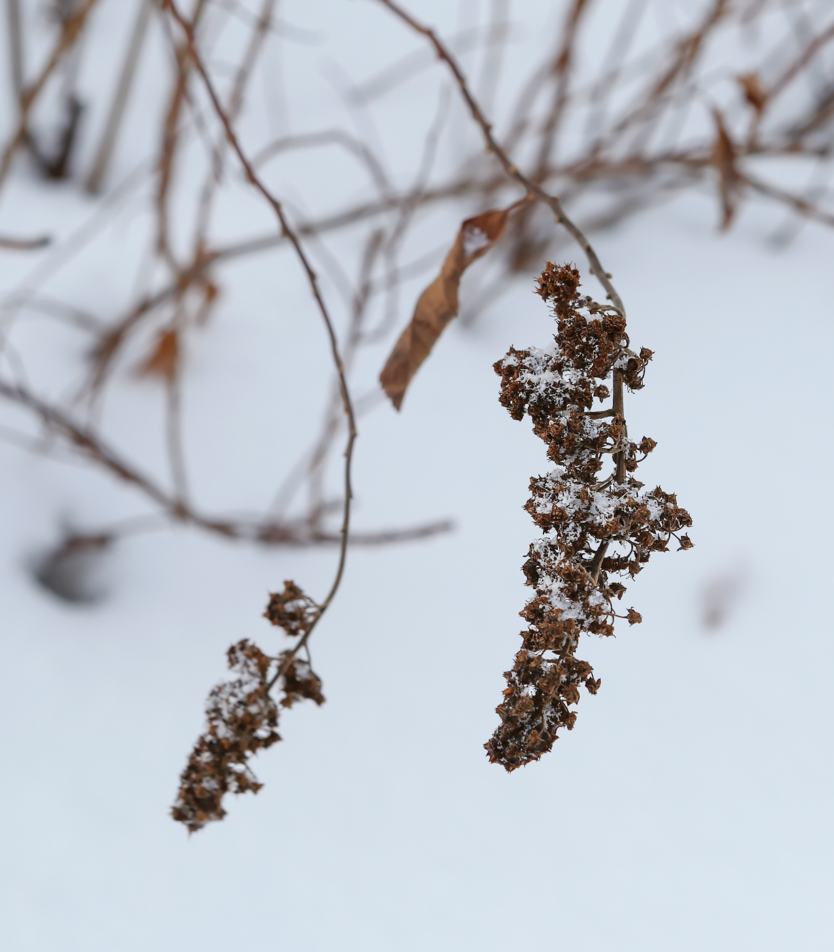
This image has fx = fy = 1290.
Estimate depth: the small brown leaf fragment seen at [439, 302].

10.6in.

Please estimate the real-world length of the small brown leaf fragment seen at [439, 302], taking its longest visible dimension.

1.8in.

